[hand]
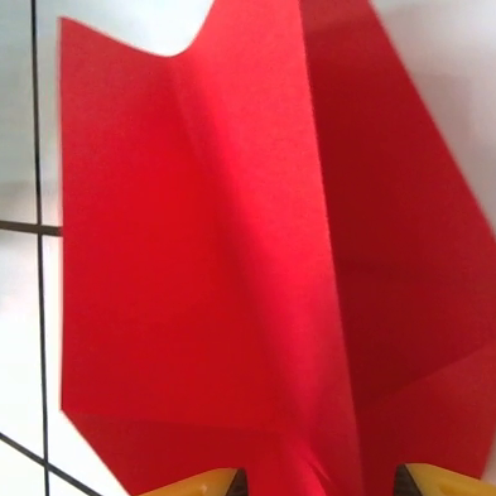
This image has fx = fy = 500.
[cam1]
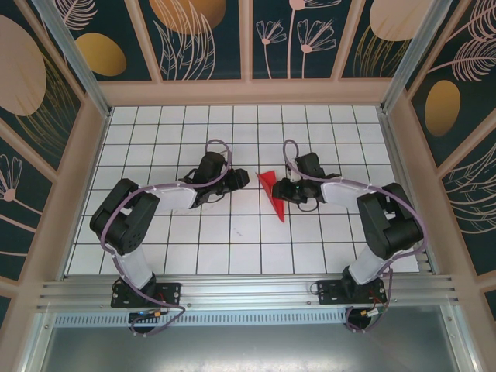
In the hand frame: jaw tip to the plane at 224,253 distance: 7.0 cm
